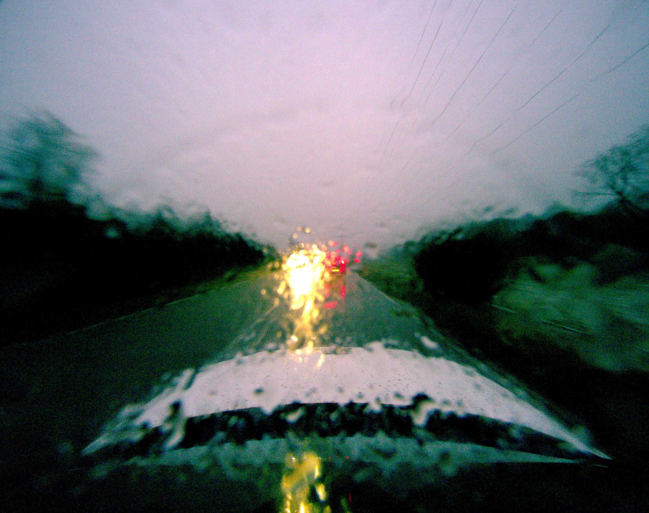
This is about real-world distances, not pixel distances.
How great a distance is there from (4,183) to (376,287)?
14.8m

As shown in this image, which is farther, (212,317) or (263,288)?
(263,288)

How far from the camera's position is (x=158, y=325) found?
577 centimetres

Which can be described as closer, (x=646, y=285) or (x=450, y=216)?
(x=450, y=216)

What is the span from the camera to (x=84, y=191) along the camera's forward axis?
10530 millimetres

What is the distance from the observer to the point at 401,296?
347 inches

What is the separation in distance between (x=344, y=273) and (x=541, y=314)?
13.5 metres

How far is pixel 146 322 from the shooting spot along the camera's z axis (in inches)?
238

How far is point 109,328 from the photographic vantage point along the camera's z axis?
561 centimetres

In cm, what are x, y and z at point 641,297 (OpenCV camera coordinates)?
(2602, 350, 2024)

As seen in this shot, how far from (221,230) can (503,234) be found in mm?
30973

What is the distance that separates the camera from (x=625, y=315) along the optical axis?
1495 centimetres

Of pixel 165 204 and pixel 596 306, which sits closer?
pixel 165 204

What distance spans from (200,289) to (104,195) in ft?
25.4

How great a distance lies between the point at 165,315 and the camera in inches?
263

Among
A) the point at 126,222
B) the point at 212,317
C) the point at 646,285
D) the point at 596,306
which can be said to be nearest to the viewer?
the point at 212,317

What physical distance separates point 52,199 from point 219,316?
1166cm

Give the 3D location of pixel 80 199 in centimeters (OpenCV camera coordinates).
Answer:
(-1055, -235, 1032)

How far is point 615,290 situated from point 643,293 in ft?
8.52

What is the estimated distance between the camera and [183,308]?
770 cm

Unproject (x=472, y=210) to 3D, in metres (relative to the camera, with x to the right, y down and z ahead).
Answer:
(5.55, -1.71, 9.39)

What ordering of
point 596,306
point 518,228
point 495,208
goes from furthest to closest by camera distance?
point 596,306, point 495,208, point 518,228

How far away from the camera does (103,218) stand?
466 inches
